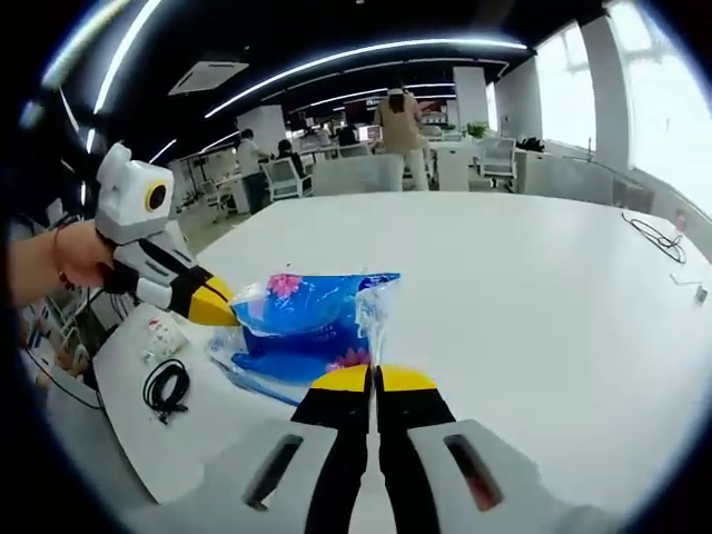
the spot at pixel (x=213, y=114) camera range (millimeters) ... 3776
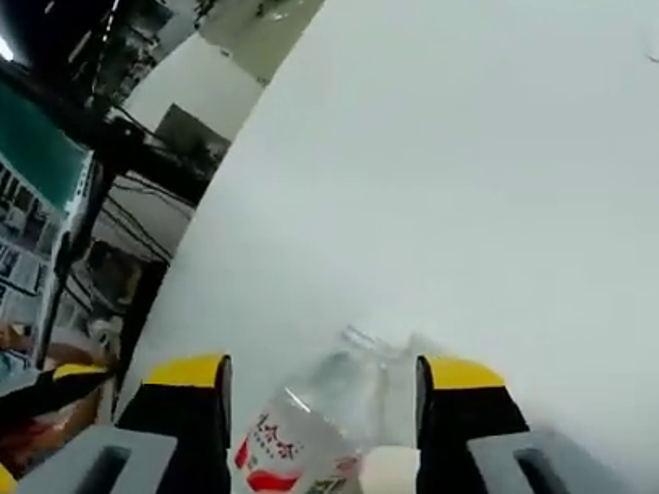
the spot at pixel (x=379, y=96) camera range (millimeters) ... 278
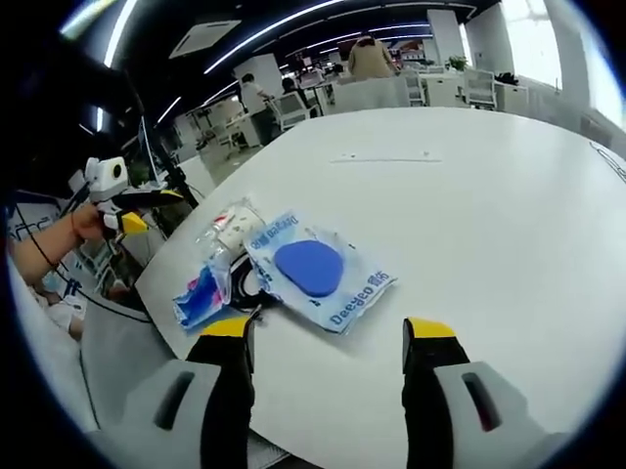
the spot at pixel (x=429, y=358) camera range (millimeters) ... 61
